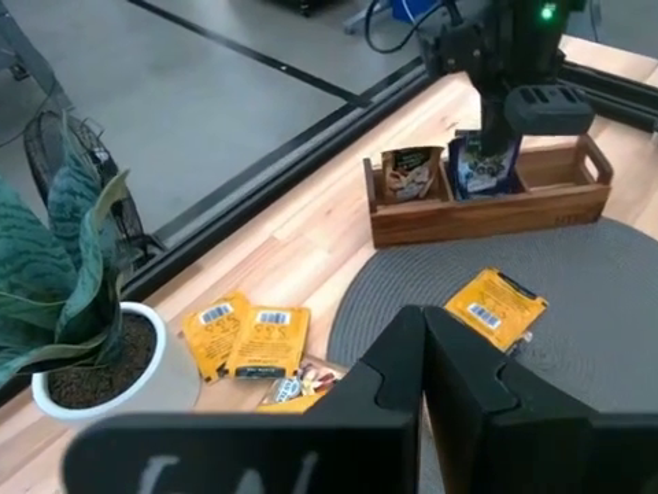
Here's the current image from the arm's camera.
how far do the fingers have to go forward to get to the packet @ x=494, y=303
0.268 m.
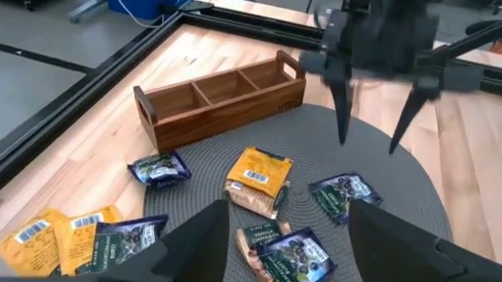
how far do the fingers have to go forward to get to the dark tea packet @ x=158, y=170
0.256 m.
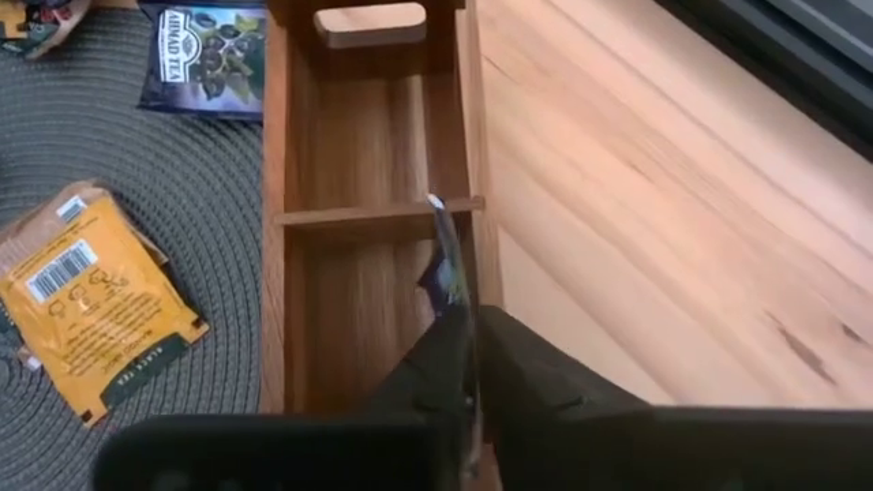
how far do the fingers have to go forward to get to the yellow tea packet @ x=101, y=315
0.068 m.
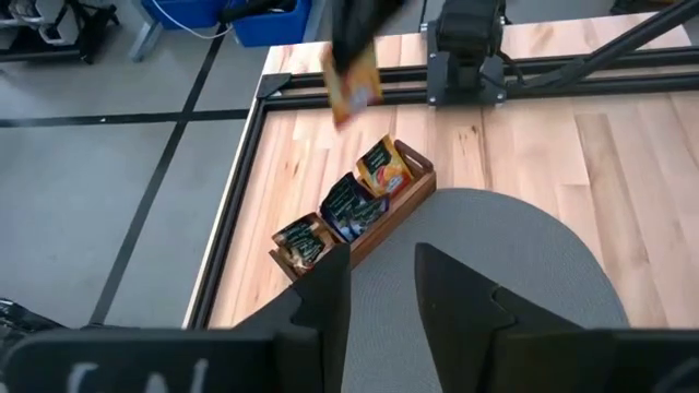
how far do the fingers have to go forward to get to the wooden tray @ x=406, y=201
0.357 m.
